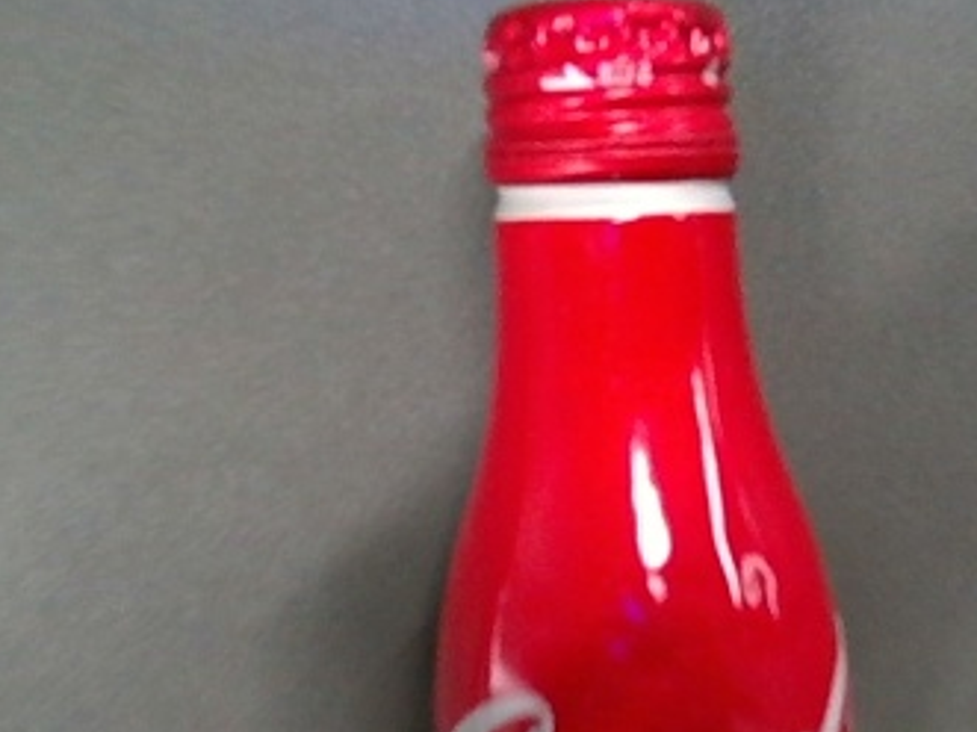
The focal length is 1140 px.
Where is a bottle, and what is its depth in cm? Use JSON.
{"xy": [644, 706], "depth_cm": 12.7}
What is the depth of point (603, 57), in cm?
12.0
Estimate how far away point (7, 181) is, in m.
0.149
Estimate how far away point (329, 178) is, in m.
0.152
